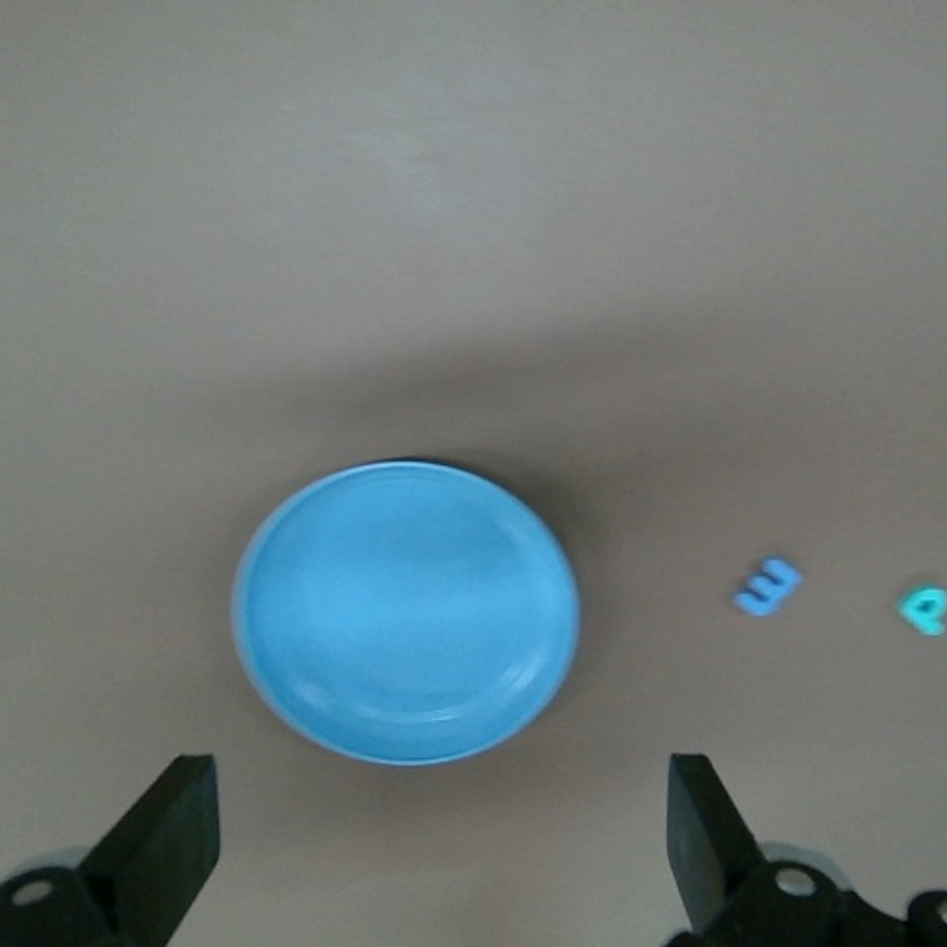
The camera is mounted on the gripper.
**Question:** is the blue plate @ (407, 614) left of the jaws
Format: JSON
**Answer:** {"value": true}

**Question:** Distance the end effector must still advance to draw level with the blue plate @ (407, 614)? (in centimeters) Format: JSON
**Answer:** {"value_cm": 30.1}

